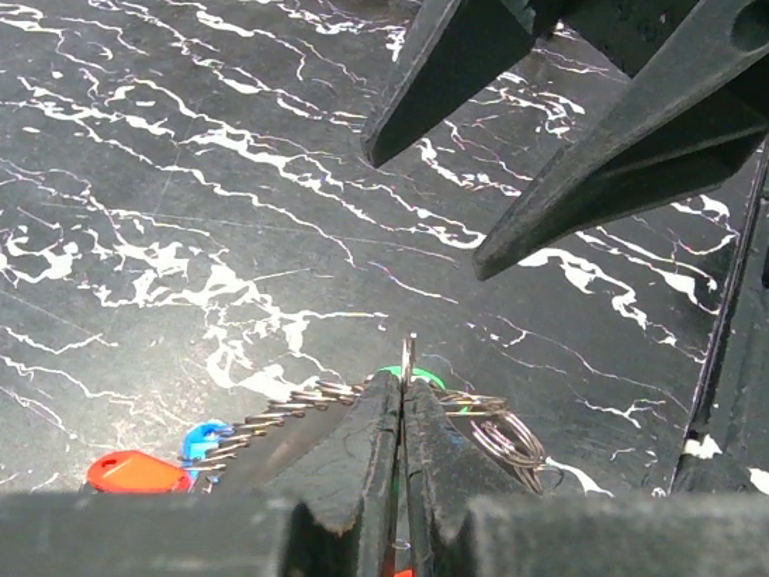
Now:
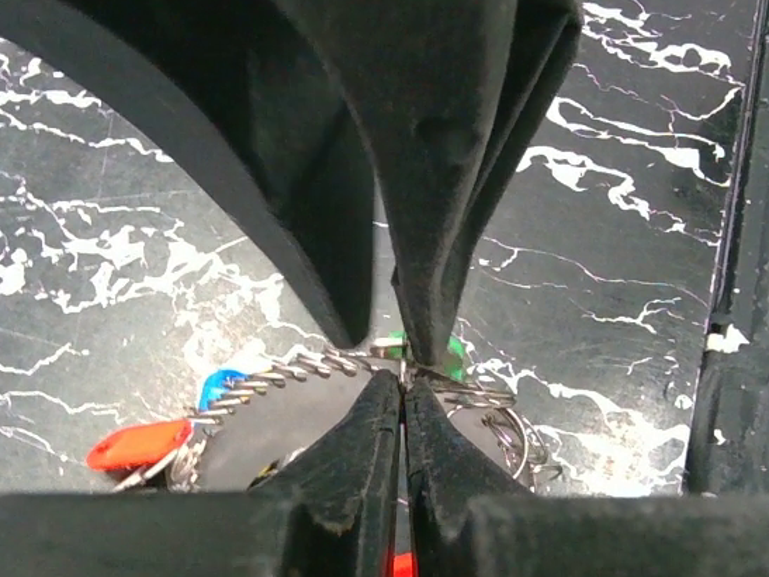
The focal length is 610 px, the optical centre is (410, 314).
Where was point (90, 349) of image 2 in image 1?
[119, 343]
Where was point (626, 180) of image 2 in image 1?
[629, 292]
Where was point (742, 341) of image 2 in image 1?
[716, 450]
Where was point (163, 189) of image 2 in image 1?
[216, 217]
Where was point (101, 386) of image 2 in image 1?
[123, 378]
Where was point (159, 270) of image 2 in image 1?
[198, 286]
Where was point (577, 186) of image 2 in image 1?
[585, 288]
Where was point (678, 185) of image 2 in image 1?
[674, 305]
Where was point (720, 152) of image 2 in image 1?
[713, 285]
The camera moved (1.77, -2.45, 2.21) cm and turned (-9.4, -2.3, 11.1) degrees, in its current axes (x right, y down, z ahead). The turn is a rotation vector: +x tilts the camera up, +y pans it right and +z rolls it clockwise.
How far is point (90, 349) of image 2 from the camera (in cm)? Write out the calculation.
Match in image 1: (119, 343)
Lens distortion: small
With the camera's turn undone = (119, 343) rotated by (9.4, 2.3, -11.1) degrees = (150, 296)
Disparity in x = 150 - 90 = 60 px
Pixels from centre = 150 - 410 = -260 px
Depth = (focal length × move right - pixels from centre × move ahead) / disparity = (610 × 1.77 - (-260) × 2.21) / 60 = (1079.7 - (-574.6)) / 60 = 1654.3 / 60 = 27.6 cm
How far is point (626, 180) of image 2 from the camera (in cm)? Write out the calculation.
Match in image 1: (629, 292)
Lens distortion: small
With the camera's turn undone = (629, 292) rotated by (9.4, 2.3, -11.1) degrees = (644, 143)
Disparity in y = 143 - 180 = -37 px
Pixels from centre = 143 - 314 = -171 px
Depth = (focal length × move down - pixels from centre × move ahead) / disparity = (610 × (-2.45) - (-171) × 2.21) / (-37) = (-1494.5 - (-377.91)) / (-37) = -1116.59 / (-37) = 30.2 cm
